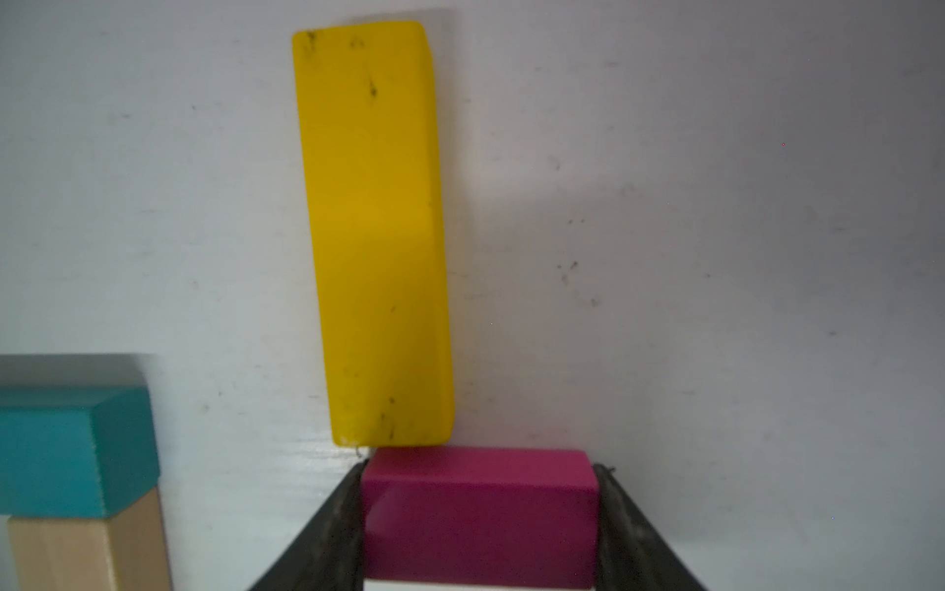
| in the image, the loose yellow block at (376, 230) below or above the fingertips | above |
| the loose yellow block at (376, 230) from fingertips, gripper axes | left: 0.03 metres / up: 0.07 metres / forward: 0.01 metres |
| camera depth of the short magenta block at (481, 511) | 0.08 metres |
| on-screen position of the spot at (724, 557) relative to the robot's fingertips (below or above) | below |
